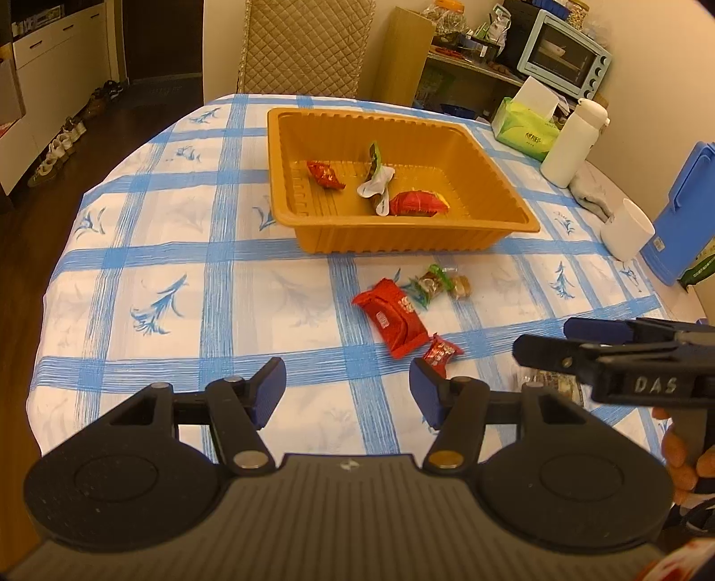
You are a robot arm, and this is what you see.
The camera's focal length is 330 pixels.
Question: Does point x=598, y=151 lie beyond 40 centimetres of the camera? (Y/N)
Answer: Y

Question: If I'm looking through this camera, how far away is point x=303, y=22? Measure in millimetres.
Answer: Roughly 849 millimetres

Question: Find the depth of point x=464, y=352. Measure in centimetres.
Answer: Roughly 28.1 centimetres

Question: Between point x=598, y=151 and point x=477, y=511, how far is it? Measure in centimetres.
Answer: Roughly 162.4 centimetres

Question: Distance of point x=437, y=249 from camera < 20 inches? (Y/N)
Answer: Y

